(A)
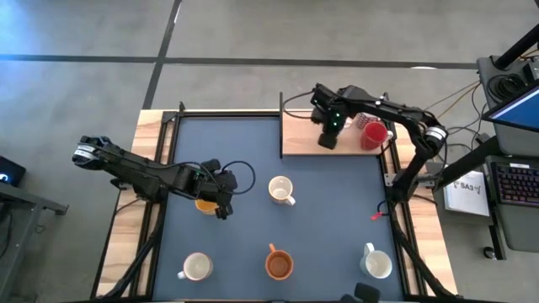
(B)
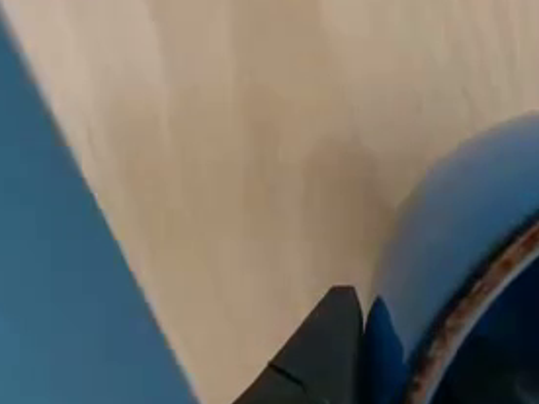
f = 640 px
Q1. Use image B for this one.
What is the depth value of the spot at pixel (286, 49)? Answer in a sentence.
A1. The distance between the camera and the spot at pixel (286, 49) comes out to 0.160 m.

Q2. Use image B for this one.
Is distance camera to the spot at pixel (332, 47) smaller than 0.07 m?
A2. No.

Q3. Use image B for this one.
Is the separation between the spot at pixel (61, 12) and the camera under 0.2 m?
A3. Yes.

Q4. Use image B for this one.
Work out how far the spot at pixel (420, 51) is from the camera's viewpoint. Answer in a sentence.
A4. The camera sees the spot at pixel (420, 51) at a depth of 0.160 m.

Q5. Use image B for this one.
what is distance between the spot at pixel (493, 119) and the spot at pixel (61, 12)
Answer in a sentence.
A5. The segment joining the spot at pixel (493, 119) and the spot at pixel (61, 12) has a length of 0.111 m.

